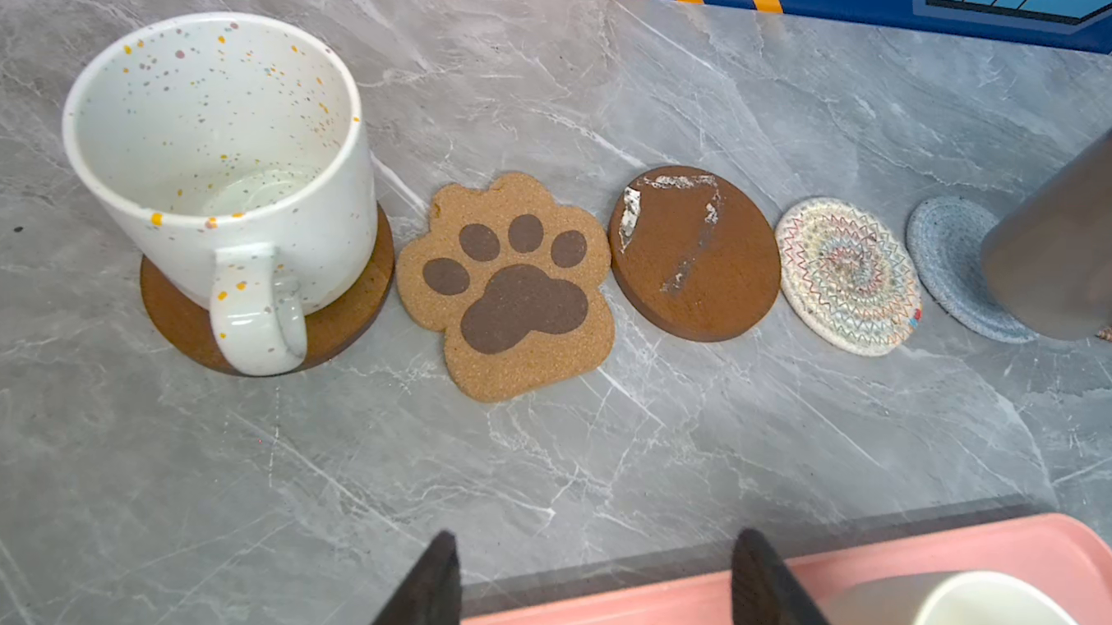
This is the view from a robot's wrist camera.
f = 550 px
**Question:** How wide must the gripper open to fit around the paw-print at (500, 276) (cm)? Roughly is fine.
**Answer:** ~11 cm

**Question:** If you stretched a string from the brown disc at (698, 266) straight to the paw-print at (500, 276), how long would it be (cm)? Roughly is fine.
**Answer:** ~11 cm

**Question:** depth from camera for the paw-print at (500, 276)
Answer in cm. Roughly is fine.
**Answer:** ~30 cm

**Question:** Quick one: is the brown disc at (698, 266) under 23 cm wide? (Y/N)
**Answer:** Y

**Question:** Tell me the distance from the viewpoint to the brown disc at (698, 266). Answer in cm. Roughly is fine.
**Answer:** ~33 cm

